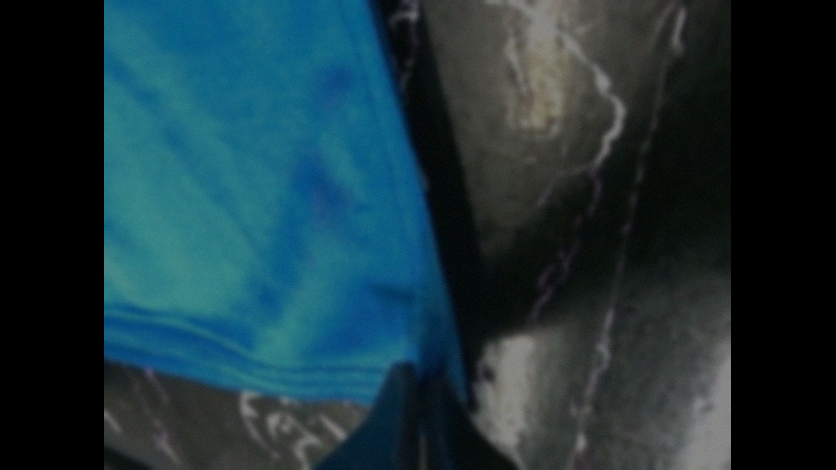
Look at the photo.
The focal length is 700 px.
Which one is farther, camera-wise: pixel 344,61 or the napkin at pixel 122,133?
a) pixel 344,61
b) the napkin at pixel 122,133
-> b) the napkin at pixel 122,133
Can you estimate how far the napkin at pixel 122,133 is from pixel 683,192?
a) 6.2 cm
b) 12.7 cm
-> b) 12.7 cm
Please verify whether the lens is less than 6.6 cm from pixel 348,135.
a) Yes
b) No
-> b) No
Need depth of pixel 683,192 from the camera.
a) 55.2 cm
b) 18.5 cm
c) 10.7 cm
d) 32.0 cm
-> c) 10.7 cm
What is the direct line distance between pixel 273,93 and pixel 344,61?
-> 2.0 cm
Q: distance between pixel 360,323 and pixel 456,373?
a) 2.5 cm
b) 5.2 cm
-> a) 2.5 cm
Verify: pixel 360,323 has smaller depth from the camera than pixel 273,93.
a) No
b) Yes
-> a) No
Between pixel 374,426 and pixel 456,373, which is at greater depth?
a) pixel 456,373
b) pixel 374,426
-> a) pixel 456,373
